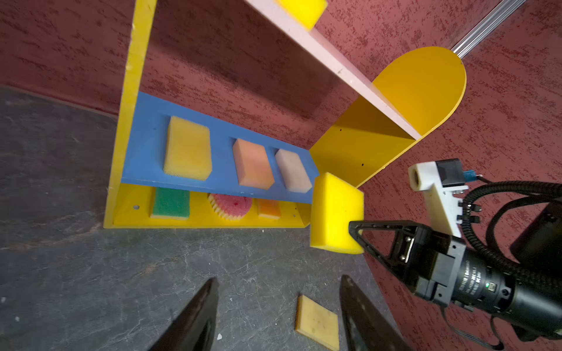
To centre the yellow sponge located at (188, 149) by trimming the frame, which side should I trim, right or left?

Right.

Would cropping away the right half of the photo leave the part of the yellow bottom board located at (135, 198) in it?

Yes.

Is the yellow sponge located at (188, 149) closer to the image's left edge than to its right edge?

Yes.

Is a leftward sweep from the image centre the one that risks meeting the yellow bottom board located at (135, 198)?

Yes.

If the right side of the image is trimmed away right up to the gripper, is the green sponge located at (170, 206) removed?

No.

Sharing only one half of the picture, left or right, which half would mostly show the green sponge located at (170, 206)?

Left.

